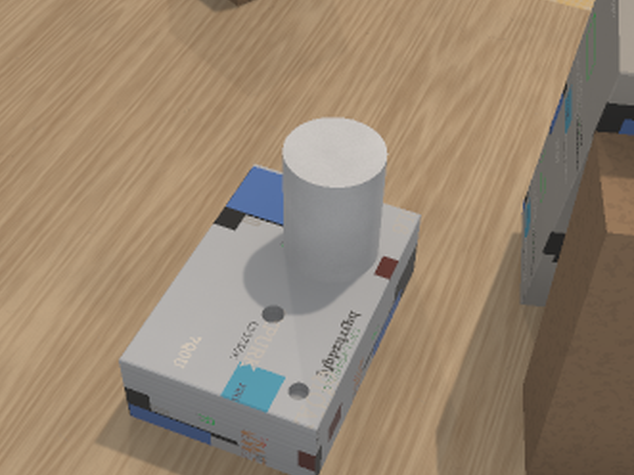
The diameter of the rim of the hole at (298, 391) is 0.7 centimeters.
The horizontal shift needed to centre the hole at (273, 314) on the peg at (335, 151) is 3.7 centimeters.
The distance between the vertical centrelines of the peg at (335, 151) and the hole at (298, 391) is 6.3 centimeters.
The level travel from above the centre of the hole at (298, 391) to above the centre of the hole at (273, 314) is 3.2 centimeters.
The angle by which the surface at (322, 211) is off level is 90 deg.
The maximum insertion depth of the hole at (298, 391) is 0.5 centimeters.
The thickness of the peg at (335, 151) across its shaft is 3.4 centimeters.
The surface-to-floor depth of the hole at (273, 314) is 0.7 centimeters.
